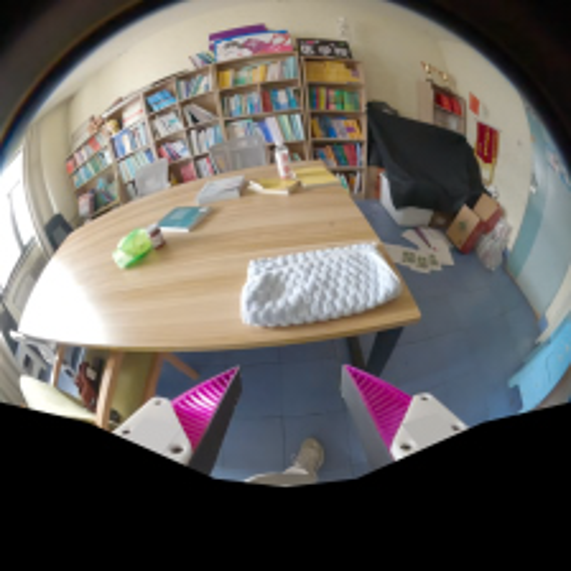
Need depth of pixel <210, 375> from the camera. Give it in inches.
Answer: 44.4
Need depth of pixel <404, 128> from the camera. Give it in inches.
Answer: 62.5
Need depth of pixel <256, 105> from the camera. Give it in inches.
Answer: 65.3
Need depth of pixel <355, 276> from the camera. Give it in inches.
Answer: 19.4
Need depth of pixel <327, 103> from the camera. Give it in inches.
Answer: 65.0
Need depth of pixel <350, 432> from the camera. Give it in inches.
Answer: 33.3
